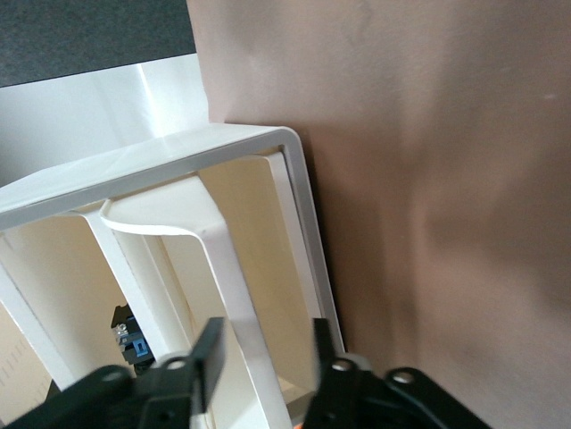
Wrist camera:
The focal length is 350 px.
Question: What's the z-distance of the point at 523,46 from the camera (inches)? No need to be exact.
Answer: 4 inches

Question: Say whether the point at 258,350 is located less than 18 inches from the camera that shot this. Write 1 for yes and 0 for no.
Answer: 1

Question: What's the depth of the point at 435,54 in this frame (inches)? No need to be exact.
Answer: 5 inches

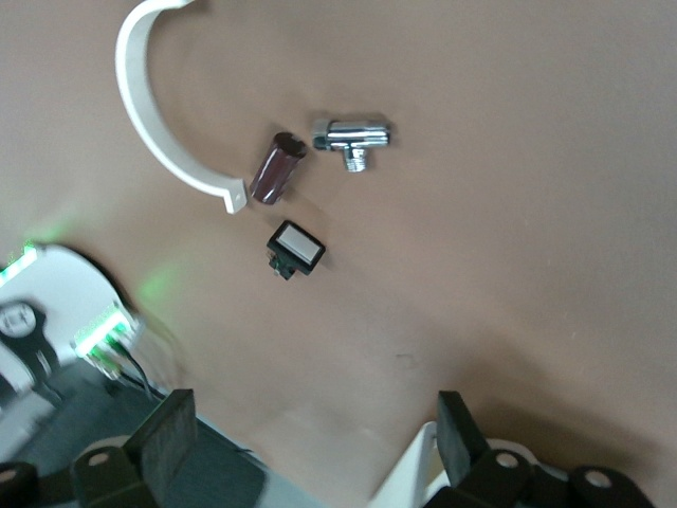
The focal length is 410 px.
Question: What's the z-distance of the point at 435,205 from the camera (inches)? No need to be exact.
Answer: 13 inches

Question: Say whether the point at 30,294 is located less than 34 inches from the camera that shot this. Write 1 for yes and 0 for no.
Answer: 1

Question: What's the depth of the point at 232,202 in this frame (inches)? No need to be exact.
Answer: 15 inches

